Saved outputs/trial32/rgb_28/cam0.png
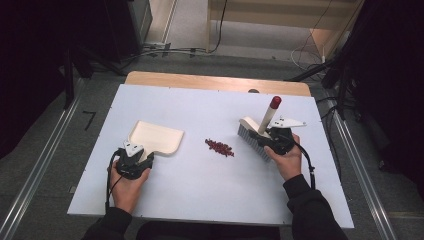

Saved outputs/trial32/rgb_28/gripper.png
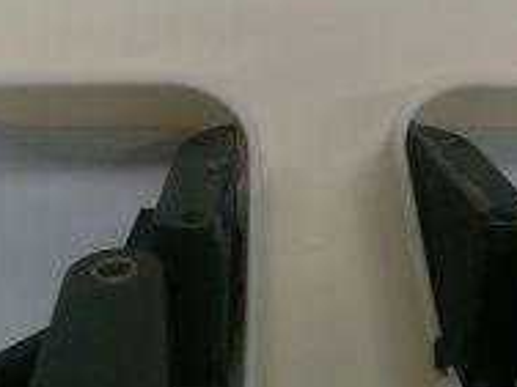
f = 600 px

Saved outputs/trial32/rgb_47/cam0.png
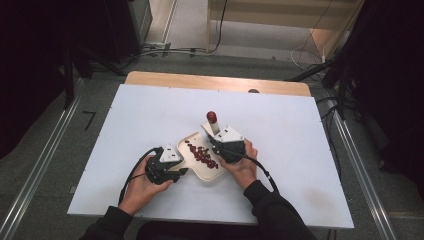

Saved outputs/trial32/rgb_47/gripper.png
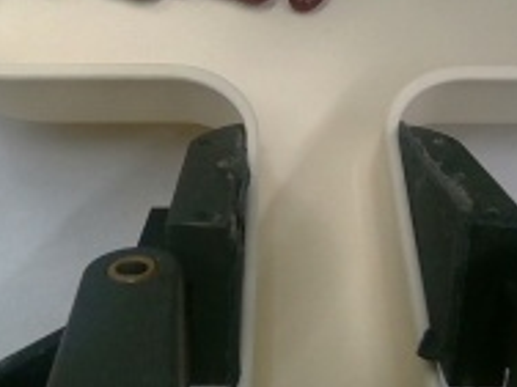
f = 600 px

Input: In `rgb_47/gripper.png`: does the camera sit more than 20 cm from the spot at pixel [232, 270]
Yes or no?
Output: no
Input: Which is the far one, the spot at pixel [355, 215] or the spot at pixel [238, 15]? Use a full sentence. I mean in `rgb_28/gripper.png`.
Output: Between the spot at pixel [355, 215] and the spot at pixel [238, 15], the more distant from the lens is the spot at pixel [238, 15].
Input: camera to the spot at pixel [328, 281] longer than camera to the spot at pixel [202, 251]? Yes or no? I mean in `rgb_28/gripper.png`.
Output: yes
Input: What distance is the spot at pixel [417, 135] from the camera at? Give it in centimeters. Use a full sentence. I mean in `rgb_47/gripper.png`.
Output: Measured from the camera, the spot at pixel [417, 135] is 9.6 cm away.
